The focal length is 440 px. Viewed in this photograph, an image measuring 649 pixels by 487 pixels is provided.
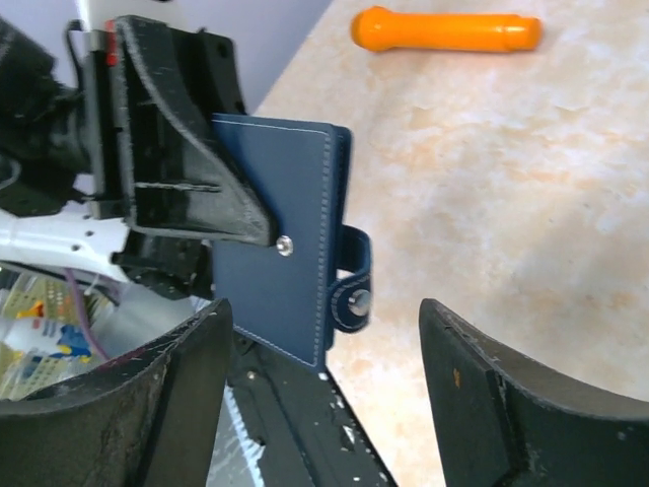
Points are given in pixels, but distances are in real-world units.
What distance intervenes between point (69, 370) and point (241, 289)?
0.77 meters

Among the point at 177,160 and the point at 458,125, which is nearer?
the point at 177,160

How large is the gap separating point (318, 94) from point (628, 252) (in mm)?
437

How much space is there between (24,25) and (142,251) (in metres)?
0.37

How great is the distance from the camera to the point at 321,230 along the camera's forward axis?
172 millimetres

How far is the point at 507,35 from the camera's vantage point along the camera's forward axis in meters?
0.38

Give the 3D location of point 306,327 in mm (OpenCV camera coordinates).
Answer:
(-7, 36, 188)

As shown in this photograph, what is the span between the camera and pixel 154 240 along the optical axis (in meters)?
0.47

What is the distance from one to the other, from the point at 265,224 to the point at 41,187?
0.20m

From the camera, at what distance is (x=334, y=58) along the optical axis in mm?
609

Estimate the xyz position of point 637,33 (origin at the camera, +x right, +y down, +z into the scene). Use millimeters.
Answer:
(240, -160, 325)

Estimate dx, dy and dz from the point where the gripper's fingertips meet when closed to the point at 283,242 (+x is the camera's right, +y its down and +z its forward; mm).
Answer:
(-18, -22, 38)

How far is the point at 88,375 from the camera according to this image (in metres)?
0.09

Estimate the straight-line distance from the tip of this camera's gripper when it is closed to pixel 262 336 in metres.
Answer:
0.07

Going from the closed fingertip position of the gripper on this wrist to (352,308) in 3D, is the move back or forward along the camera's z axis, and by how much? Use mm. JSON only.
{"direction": "forward", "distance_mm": 32}

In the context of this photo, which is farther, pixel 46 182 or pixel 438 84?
pixel 438 84

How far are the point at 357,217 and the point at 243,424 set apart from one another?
24.9 centimetres

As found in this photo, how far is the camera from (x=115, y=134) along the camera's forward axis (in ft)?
0.73

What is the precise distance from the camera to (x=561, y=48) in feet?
1.20

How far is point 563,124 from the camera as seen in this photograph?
1.121 ft

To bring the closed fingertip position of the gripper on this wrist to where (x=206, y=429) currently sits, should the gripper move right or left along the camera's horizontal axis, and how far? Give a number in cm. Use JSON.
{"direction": "left", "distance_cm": 3.1}

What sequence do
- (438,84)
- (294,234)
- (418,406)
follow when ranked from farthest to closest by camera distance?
(438,84) > (418,406) > (294,234)

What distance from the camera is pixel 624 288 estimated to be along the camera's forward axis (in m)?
0.27

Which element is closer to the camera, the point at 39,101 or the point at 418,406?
the point at 39,101

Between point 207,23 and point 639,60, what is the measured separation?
0.57 metres

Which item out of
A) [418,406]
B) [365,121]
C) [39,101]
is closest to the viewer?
[39,101]

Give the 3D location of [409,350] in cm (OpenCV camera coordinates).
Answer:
(7.2, 9.0, 36.7)
